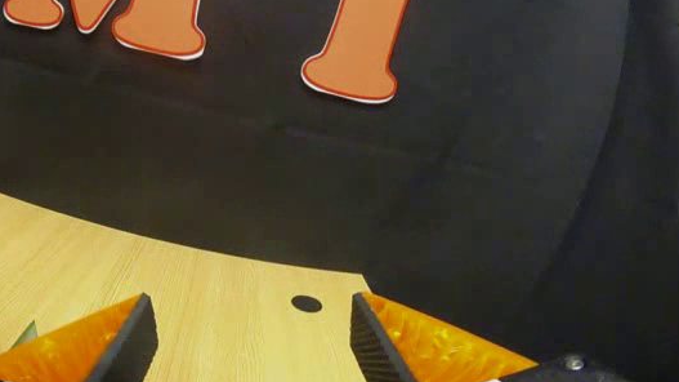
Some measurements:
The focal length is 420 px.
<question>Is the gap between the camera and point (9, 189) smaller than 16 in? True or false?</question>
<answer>false</answer>
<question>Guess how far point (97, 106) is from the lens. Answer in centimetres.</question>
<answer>Roughly 58.3 cm.</answer>
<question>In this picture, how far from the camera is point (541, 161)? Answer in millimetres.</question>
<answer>Around 783 mm.</answer>
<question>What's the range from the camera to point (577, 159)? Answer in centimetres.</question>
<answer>Looks like 80.2 cm.</answer>
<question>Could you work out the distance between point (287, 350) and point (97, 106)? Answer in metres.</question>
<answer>I'd say 0.527 m.</answer>
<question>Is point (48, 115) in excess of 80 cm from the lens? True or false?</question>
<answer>false</answer>
